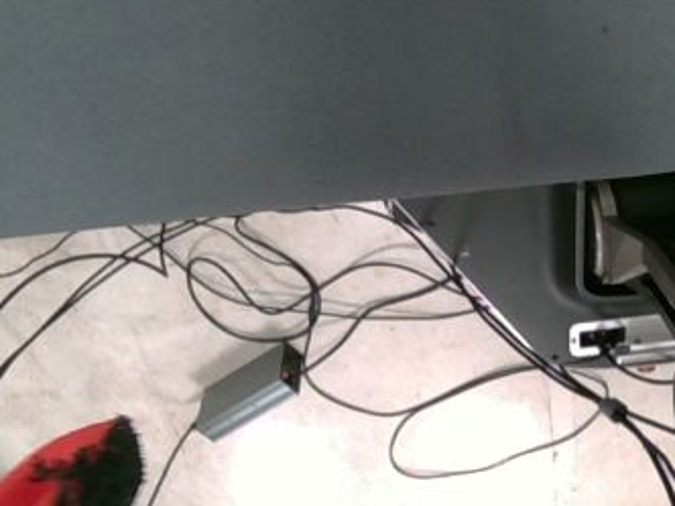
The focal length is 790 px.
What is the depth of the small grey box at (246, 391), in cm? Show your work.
Real size ≈ 22.5 cm
Edges: (196, 420), (301, 361)
Size in the image = √((301 - 196)² + (420 - 361)²) = 120 px
Distance = focal length · real size / size in the image = 790 · 22.5 / 120 = 148.1 cm
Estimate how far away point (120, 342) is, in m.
1.373
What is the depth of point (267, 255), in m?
1.279
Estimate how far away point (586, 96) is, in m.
0.202
